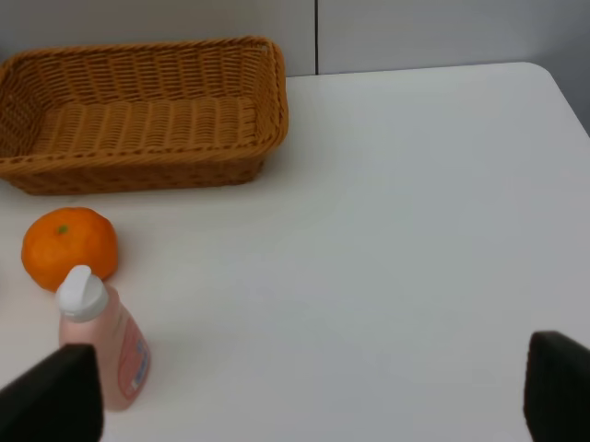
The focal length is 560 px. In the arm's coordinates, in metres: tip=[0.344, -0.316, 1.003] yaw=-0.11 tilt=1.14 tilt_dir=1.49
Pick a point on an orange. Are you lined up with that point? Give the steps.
Orange: at (68, 246)
Going straight down, the gripper lands: below the image
Error right in the image ~ -0.182 m
Error up in the image ~ 0.229 m
Image right, in the arm's axes = (cos(yaw), sin(yaw)) = (cos(-0.11), sin(-0.11)) = (0.994, -0.110)
Image up, in the arm's axes = (-sin(yaw), cos(yaw)) = (0.110, 0.994)
Move = error right * image right + error up * image up = -0.182 * (0.994, -0.110) + 0.229 * (0.110, 0.994) = (-0.156, 0.248) m
New position = tip + move = (0.344, -0.316) + (-0.156, 0.248) = (0.188, -0.068) m
Distance to move = sqrt((-0.156)**2 + 0.248**2) = 0.293 m
Lined up (within 0.02 m)? 0.293 >= 0.02, so no
